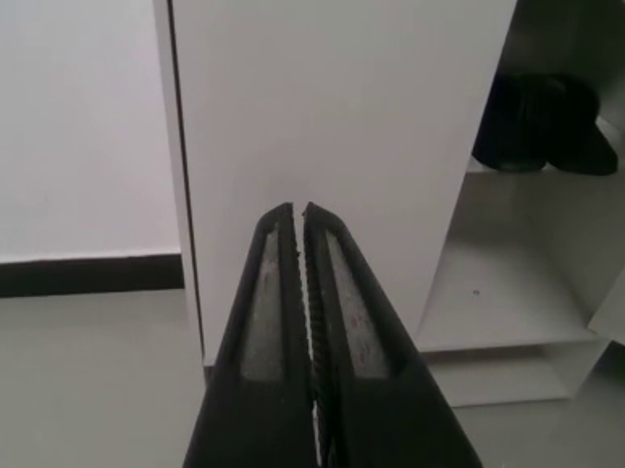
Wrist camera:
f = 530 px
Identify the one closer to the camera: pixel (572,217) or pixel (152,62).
pixel (152,62)
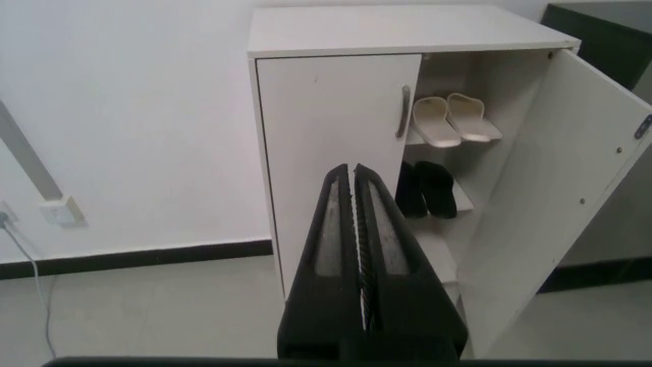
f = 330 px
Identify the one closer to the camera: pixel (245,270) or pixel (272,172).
pixel (272,172)
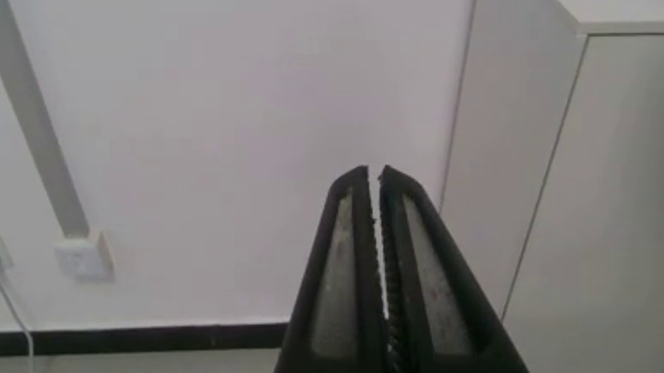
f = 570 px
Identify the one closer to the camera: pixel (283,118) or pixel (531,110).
pixel (531,110)
